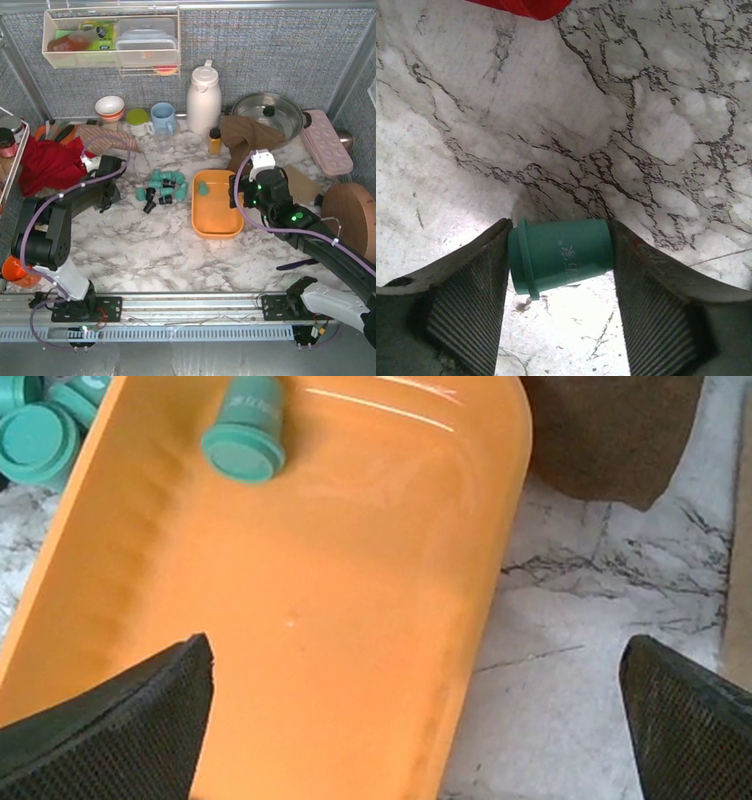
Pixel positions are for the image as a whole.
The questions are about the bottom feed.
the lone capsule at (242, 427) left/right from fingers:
left: 0.072 m
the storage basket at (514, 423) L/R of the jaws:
right
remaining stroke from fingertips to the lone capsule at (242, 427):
0.160 m
